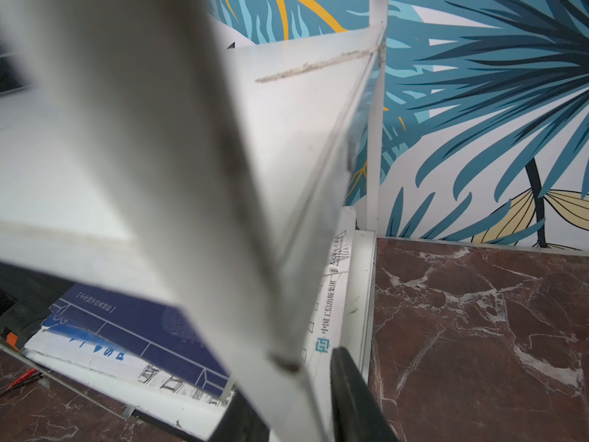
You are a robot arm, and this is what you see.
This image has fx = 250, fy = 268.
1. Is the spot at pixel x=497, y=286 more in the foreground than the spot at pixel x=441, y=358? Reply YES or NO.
NO
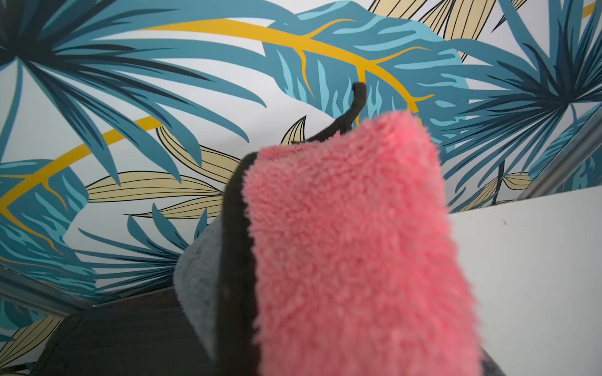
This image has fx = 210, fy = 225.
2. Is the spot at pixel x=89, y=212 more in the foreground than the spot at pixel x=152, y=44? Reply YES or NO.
NO
